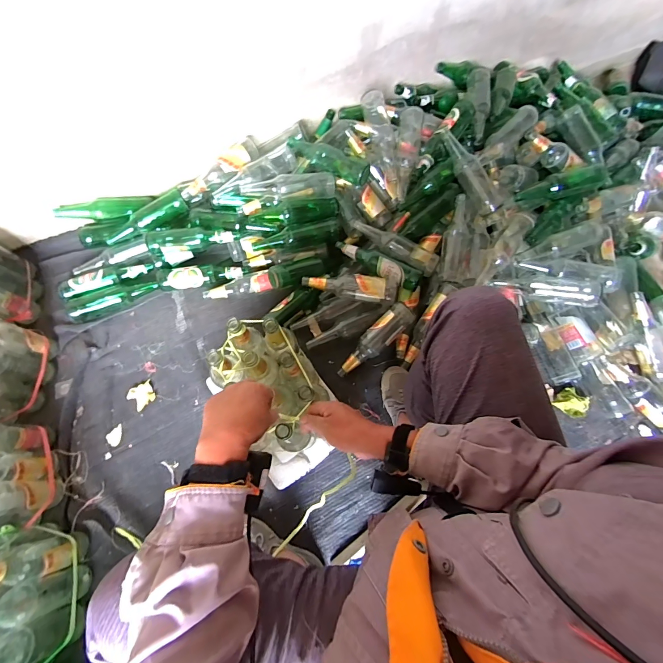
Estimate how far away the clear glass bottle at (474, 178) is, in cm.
96.0
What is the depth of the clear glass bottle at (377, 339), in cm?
95.4
